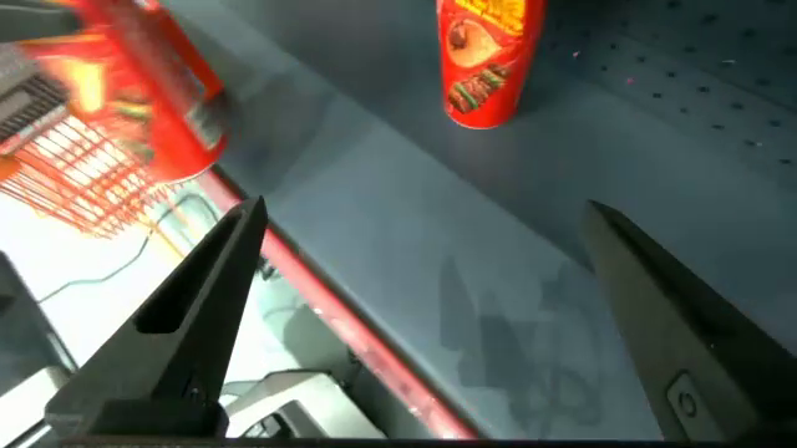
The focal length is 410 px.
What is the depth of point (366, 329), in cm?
32.3
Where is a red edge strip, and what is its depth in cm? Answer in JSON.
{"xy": [446, 427], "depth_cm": 28.7}
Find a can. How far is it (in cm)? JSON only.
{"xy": [491, 29], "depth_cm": 27.3}
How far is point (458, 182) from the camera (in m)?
0.37
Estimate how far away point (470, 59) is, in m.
0.30
